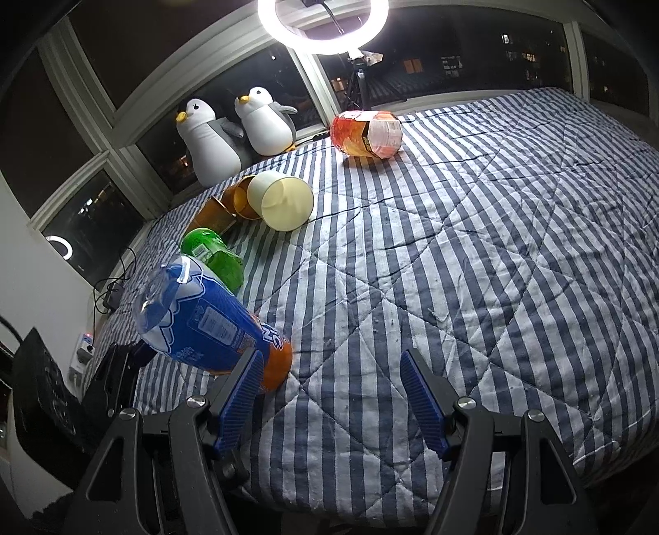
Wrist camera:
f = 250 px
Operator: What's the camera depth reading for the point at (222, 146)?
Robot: 56.6 centimeters
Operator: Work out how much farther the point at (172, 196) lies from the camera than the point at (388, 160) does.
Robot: 46.0 centimeters
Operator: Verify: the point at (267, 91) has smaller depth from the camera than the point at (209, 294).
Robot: No
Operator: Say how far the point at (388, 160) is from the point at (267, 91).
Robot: 47.9 centimeters
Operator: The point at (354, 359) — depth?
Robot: 19.2 centimeters
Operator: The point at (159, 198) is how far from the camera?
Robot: 78.0 centimeters
